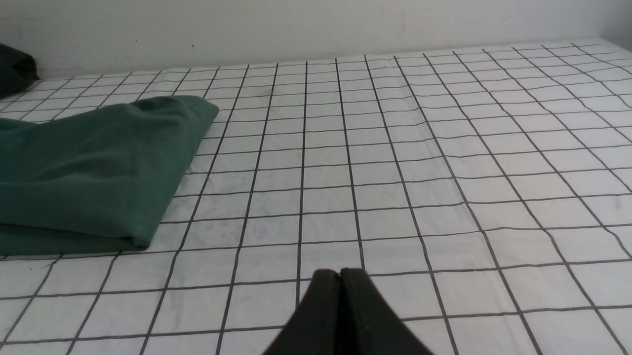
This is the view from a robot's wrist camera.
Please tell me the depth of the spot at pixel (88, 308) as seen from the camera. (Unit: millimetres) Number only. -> 321
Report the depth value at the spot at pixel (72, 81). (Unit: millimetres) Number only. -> 727
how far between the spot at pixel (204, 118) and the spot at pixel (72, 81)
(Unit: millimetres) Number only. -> 354
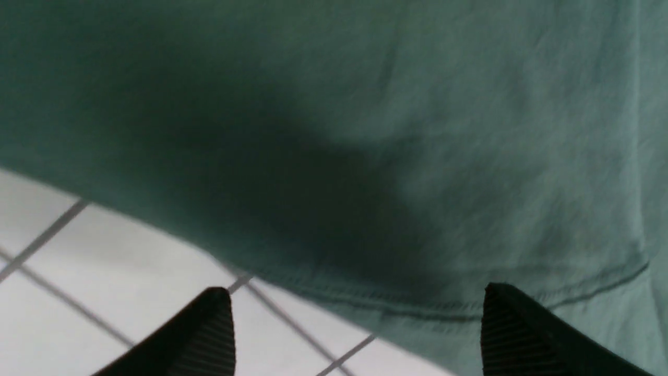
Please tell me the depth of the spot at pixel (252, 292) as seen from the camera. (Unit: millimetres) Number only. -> 153
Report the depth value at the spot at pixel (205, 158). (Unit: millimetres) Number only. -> 130
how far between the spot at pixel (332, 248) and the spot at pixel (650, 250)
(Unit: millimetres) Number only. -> 122
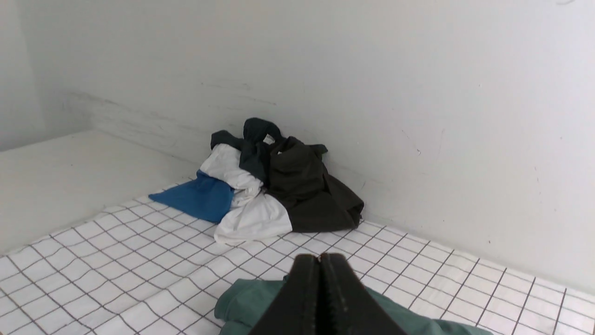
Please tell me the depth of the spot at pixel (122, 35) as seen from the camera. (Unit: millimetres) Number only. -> 1230
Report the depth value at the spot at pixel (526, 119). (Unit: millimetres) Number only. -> 679
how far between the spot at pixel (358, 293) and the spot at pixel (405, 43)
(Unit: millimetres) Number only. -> 728
